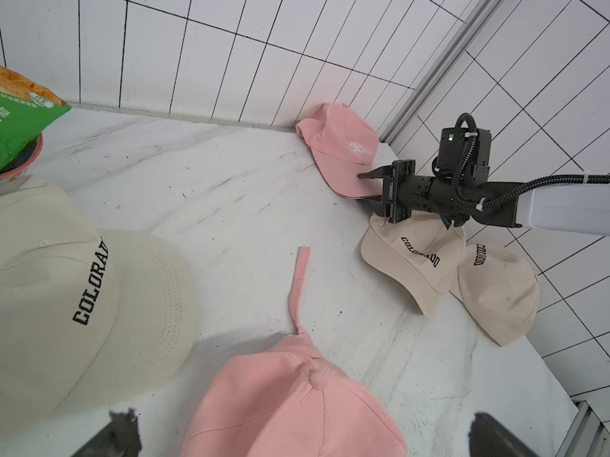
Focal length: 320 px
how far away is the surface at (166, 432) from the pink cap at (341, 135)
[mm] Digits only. 562
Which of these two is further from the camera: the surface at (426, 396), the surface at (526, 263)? surface at (526, 263)
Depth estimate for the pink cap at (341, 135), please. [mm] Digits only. 672
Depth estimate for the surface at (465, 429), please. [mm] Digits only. 457
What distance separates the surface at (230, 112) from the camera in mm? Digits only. 626
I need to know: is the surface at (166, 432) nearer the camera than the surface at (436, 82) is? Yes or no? yes
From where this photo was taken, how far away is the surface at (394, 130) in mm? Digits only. 889
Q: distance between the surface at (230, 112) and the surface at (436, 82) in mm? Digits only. 513
